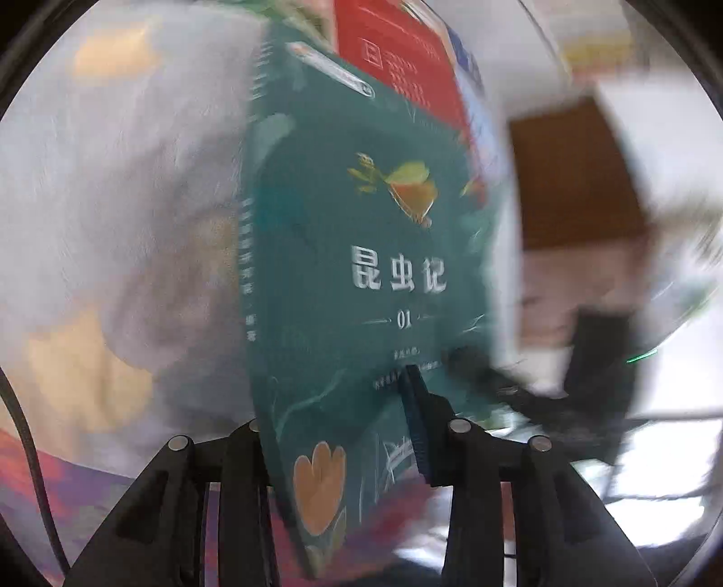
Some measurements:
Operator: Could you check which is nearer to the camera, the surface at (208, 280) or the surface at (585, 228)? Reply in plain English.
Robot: The surface at (208, 280) is the nearer one.
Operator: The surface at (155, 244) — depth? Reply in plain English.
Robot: That's 79 millimeters.
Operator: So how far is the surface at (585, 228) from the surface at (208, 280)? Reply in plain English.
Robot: Estimated: 475 millimeters.
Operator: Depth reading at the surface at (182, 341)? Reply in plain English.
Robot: 85 millimeters or so.
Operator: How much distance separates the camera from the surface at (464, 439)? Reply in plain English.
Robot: Depth: 71 millimeters.
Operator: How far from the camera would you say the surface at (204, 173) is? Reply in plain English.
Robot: Estimated at 90 millimeters.
